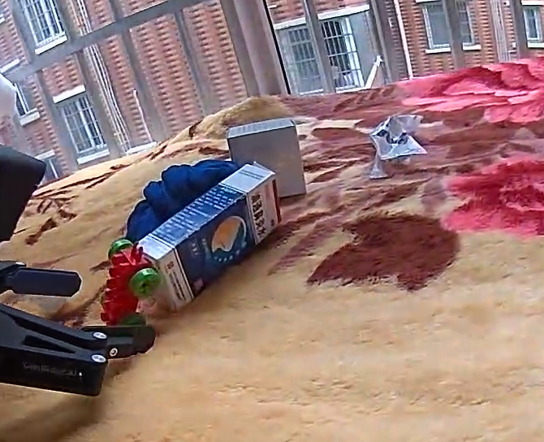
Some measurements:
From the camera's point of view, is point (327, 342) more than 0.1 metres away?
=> yes
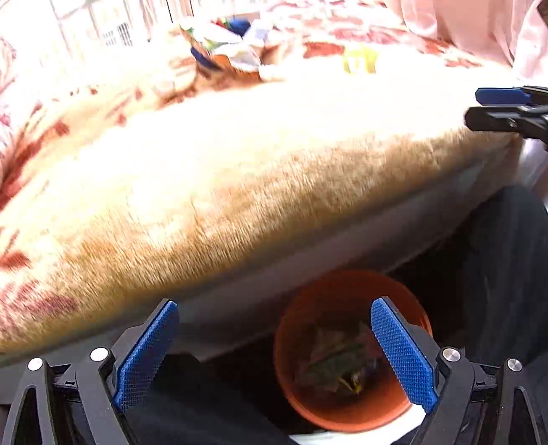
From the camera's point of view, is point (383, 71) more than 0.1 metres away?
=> yes
